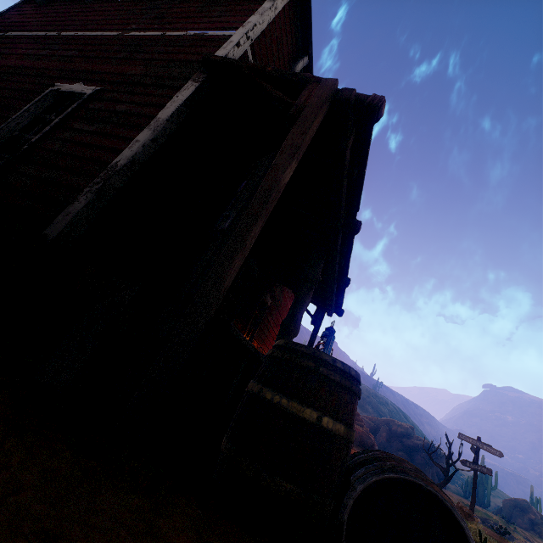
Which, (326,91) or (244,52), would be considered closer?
(326,91)

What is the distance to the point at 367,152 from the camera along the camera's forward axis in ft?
11.1

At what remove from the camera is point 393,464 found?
4.87 ft

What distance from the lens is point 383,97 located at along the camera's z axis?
2725mm

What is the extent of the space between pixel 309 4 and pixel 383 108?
413cm

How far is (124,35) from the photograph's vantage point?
4883 millimetres

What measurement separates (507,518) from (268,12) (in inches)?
2025

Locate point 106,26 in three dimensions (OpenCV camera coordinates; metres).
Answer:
(-3.22, -4.78, 5.30)

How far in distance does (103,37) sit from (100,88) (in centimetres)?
209

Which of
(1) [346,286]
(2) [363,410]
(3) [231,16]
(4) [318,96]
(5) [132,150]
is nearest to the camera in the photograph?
(4) [318,96]

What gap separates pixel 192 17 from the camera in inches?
188

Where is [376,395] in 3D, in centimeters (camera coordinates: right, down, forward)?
(2339, 2774, 6059)

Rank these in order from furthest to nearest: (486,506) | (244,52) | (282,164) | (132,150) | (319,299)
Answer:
(486,506)
(319,299)
(244,52)
(132,150)
(282,164)

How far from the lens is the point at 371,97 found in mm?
2754

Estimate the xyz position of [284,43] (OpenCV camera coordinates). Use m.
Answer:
(0.25, -4.35, 5.18)

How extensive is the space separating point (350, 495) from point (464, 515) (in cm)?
1138

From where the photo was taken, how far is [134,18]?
206 inches

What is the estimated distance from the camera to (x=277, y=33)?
16.0ft

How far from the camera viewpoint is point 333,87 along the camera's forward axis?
275 cm

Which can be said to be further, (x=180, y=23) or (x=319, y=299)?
(x=319, y=299)

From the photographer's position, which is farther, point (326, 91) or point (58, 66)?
point (58, 66)

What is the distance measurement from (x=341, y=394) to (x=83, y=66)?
6.09 metres

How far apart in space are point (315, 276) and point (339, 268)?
1152 millimetres
